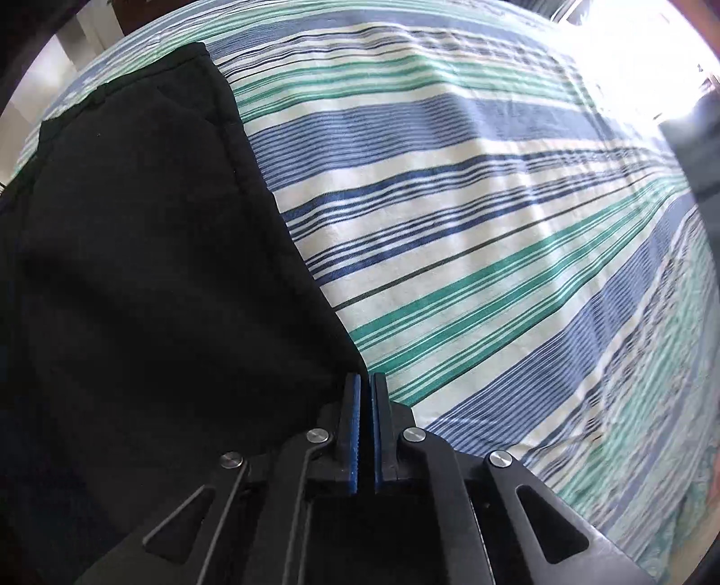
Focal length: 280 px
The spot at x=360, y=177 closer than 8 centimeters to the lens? no
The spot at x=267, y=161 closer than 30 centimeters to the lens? yes
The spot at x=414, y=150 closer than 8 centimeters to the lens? no
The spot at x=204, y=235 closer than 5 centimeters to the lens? no
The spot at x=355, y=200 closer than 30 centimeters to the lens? yes
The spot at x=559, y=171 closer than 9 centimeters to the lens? no
